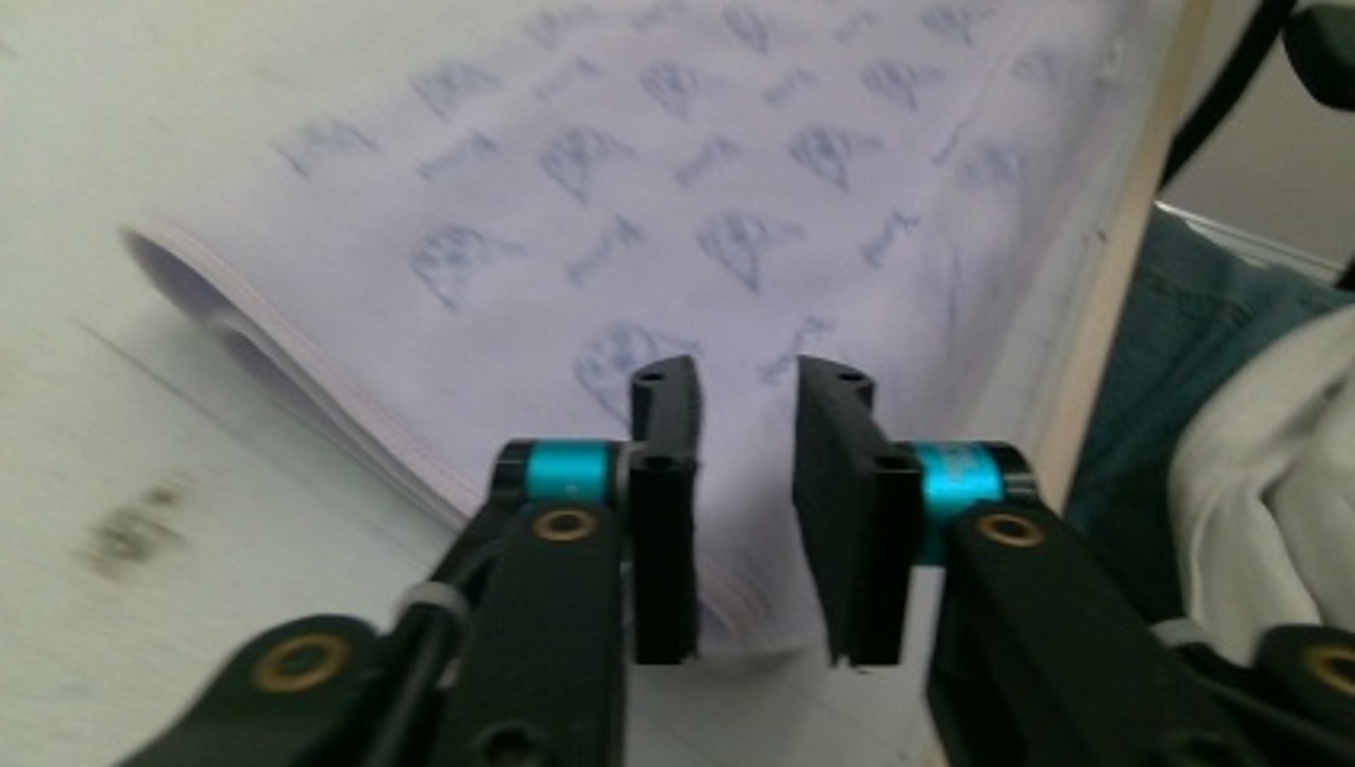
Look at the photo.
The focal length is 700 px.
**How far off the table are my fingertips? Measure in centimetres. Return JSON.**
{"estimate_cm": 5}

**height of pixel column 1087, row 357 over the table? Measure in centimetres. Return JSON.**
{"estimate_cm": 0}

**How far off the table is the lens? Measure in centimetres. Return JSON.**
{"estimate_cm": 15}

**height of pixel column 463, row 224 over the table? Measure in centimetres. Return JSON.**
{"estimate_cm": 2}

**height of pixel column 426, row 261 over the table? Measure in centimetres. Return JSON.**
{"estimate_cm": 2}

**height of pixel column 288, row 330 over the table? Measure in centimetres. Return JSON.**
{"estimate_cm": 2}

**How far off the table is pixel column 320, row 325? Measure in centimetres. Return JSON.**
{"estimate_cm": 2}

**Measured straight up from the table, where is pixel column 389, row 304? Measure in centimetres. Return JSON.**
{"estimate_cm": 2}

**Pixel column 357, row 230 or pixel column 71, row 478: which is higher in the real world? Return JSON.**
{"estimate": "pixel column 357, row 230"}

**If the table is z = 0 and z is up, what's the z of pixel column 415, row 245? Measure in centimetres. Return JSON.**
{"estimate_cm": 2}

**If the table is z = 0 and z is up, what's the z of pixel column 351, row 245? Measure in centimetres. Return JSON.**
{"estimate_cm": 2}

